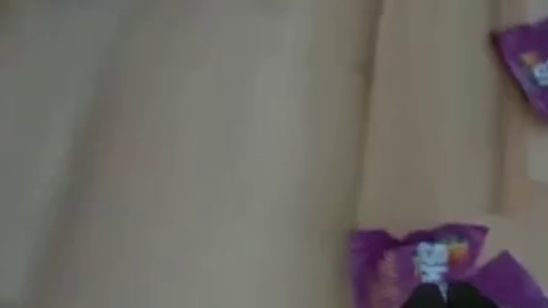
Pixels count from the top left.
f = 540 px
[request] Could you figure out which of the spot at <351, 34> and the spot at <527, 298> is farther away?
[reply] The spot at <351, 34> sits farther back.
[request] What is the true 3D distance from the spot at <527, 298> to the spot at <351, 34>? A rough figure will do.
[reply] Looks like 172 millimetres.
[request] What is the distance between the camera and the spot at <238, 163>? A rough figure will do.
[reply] The camera is 276 millimetres from the spot at <238, 163>.
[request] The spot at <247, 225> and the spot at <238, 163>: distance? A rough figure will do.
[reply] I'd say 32 millimetres.
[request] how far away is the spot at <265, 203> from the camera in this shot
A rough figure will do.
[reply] Roughly 268 millimetres from the viewpoint.
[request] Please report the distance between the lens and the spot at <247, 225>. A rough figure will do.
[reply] 263 millimetres, roughly.
